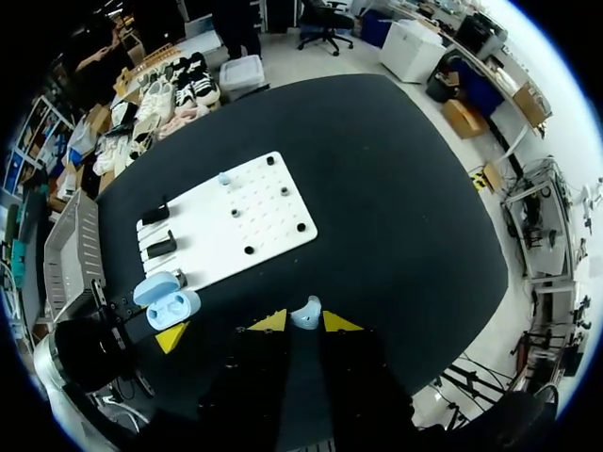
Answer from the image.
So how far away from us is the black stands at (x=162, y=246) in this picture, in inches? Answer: Around 9.6 in
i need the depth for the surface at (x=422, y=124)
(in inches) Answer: Around 13.9 in
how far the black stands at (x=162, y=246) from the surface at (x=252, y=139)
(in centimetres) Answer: Around 23.7 cm
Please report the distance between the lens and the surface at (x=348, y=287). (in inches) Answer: Around 11.0 in
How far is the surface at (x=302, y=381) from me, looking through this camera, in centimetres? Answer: Around 24.9 cm
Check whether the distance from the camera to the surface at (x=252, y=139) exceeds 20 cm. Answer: Yes
